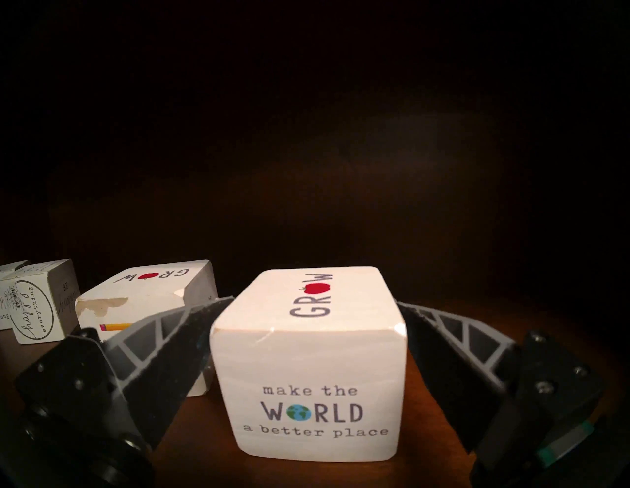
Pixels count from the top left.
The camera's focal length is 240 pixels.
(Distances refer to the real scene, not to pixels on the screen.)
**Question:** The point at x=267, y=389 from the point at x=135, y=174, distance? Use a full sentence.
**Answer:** The 3D distance between the point at x=267, y=389 and the point at x=135, y=174 comes to 0.401m.

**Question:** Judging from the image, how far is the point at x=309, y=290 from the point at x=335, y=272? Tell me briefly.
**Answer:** The point at x=309, y=290 and the point at x=335, y=272 are 0.028m apart.

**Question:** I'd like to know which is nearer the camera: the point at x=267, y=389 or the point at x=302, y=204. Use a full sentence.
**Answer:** Of the point at x=267, y=389 and the point at x=302, y=204, nearest the camera position is the point at x=267, y=389.

